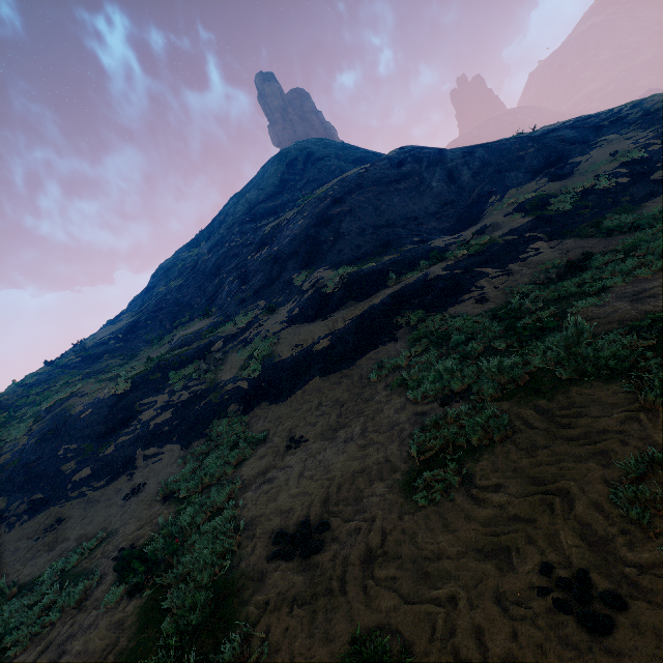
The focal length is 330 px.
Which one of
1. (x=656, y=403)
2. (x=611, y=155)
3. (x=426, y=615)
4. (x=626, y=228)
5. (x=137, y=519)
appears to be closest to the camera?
(x=426, y=615)

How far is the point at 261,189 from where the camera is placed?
36.2 m

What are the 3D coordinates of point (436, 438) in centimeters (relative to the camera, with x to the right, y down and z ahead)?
(149, 152, 471)

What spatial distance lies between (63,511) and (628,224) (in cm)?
2022

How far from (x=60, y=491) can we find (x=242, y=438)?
25.0ft

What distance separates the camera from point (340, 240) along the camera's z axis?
62.2ft

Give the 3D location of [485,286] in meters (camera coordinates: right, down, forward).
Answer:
(5.12, -1.50, 11.02)

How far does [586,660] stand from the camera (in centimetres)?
189

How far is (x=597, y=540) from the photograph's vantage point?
2479mm

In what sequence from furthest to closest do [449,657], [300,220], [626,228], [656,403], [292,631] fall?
[300,220], [626,228], [656,403], [292,631], [449,657]

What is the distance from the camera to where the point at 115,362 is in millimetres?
22812

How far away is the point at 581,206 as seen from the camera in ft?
44.3

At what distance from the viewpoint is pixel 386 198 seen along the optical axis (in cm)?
2136

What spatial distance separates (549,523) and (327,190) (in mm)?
23880

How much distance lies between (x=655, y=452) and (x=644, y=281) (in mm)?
5514

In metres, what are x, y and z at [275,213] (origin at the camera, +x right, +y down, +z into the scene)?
(-5.40, -11.25, 31.72)

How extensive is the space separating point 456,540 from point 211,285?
2578 cm

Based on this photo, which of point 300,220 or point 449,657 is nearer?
point 449,657

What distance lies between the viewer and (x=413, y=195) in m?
21.6

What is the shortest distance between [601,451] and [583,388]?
1240 millimetres

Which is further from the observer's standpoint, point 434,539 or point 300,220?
point 300,220

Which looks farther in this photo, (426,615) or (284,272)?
(284,272)

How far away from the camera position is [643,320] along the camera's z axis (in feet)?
16.7
